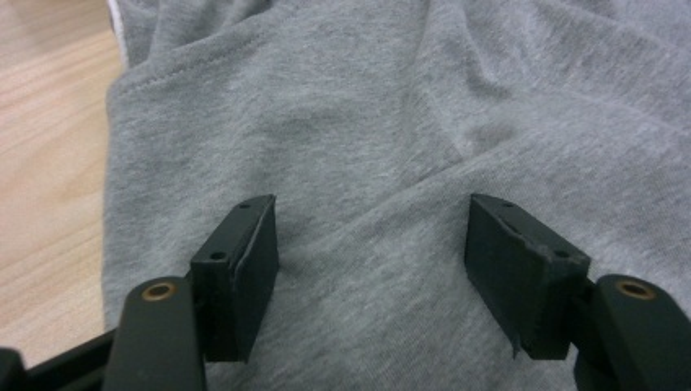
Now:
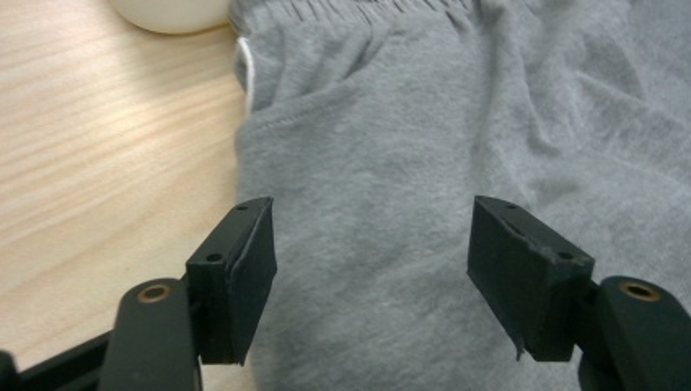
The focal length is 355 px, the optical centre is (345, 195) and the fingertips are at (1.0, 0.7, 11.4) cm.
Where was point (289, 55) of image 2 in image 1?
[162, 1]
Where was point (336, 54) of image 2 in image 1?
out of view
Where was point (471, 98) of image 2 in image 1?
[405, 38]
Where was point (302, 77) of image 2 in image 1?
[180, 26]
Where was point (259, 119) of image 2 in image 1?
[125, 81]
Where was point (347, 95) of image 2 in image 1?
[240, 44]
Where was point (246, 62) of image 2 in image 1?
[113, 14]
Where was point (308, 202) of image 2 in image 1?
[194, 176]
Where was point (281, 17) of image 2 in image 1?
out of view
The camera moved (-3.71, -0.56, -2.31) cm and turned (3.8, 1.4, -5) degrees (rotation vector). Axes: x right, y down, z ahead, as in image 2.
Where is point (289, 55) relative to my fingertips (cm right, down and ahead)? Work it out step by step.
Match in image 1: (162, 1)
Lens distortion: small
Corrected for the turn = (162, 1) rotated by (-3.8, -1.4, 5) degrees = (174, 13)
Shift in x = 174 - 289 = -115 px
Pixels from centre = 174 - 345 = -171 px
Depth = (focal length * move right - pixels from centre * move ahead) / shift = (355 * (-3.71) - (-171) * (-2.31)) / (-115) = (-1317.05 - 395.01) / (-115) = -1712.06 / (-115) = 14.9 cm
Right of the camera = (x - centre x) * depth / focal length = (289 - 345) * 14.9 / 355 = -2.4 cm
Down from the camera = (y - centre y) * depth / focal length = (55 - 195) * 14.9 / 355 = -5.9 cm
Offset = (right, down, depth) - fingertips = (-2.4, -5.9, 14.9) - (1.0, 0.7, 11.4) = (-3.4, -6.6, 3.5) cm
Is that point where the fingertips would close? no
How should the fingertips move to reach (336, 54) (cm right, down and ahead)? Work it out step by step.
Match in image 1: out of view, so can't triangulate
Depth ≈ 16.1 cm
Right of the camera = (x - centre x) * depth / focal length = (336 - 345) * 16.1 / 355 = -0.4 cm
Down from the camera = (y - centre y) * depth / focal length = (54 - 195) * 16.1 / 355 = -6.4 cm
Offset = (right, down, depth) - fingertips = (-0.4, -6.4, 16.1) - (1.0, 0.7, 11.4) = (-1.4, -7.1, 4.7) cm
Is that point where the fingertips would close? no
